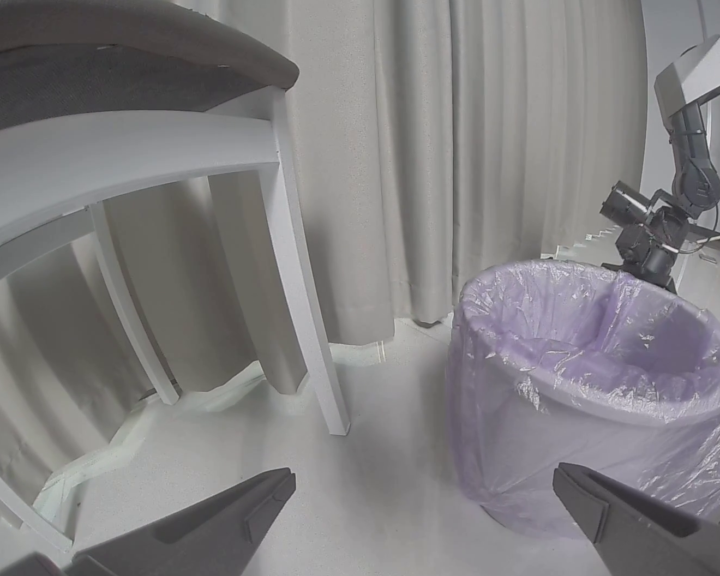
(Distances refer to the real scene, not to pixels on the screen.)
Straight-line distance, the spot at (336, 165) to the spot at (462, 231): 29.7 cm.
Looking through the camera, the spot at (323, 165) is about 45.1 cm away.
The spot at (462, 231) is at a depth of 57.7 cm.
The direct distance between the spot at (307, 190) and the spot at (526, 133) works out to 68.3 cm.
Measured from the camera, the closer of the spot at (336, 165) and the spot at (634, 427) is the spot at (634, 427).
